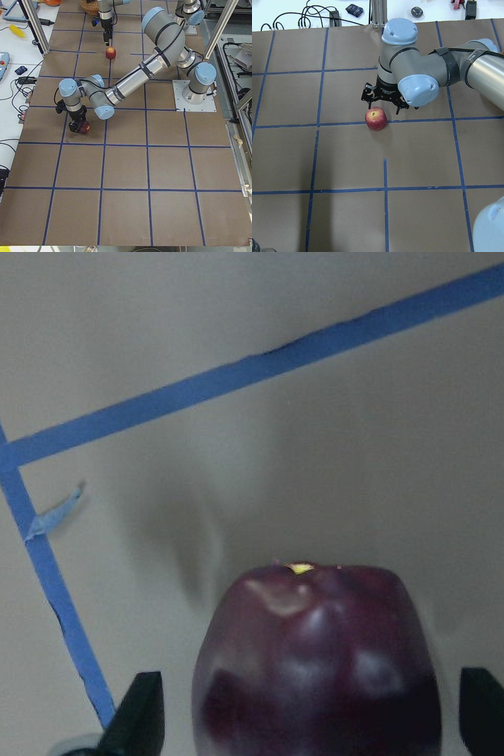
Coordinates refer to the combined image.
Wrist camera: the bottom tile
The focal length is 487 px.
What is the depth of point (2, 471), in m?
0.187
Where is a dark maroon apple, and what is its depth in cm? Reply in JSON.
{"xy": [315, 662], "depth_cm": 14.4}
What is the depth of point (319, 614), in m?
0.147
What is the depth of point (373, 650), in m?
0.147
